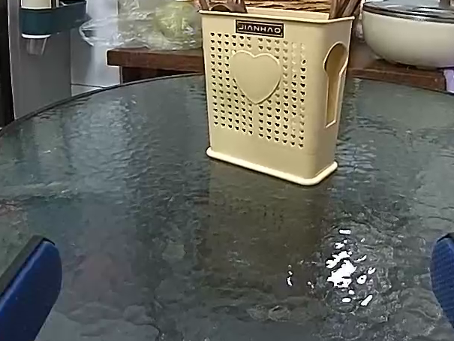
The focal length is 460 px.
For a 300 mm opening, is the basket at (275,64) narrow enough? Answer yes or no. yes
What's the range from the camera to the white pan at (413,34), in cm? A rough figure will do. It's 91 cm away.
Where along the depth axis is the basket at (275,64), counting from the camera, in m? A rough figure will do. Approximately 0.42 m.
